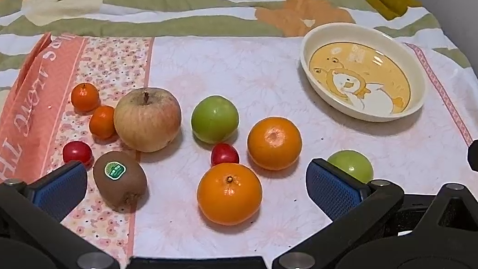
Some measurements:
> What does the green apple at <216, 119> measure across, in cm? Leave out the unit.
5
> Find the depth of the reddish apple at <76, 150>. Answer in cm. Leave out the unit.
35
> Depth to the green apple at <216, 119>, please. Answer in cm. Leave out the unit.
37
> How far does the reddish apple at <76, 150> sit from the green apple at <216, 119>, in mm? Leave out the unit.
156
